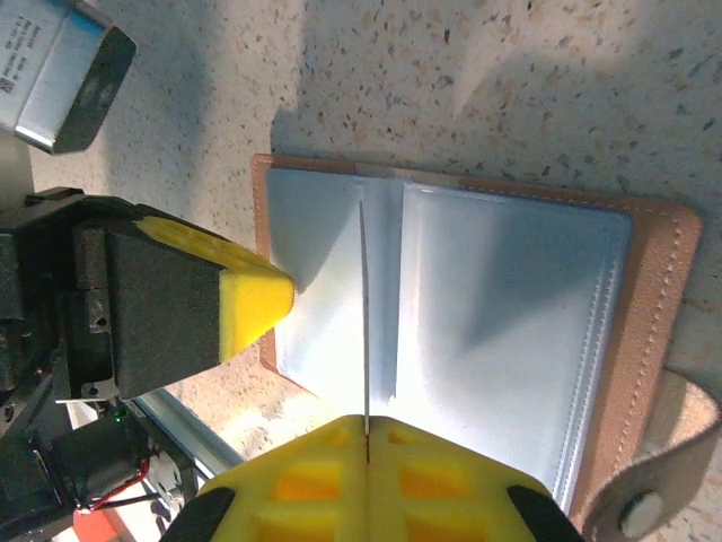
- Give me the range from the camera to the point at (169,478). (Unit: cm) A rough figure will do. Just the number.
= 37
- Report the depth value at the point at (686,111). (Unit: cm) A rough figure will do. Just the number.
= 9
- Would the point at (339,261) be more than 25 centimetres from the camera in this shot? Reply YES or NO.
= NO
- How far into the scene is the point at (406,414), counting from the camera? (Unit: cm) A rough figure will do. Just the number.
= 16
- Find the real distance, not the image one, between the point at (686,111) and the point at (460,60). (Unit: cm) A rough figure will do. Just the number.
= 6
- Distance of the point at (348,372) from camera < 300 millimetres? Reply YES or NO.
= YES
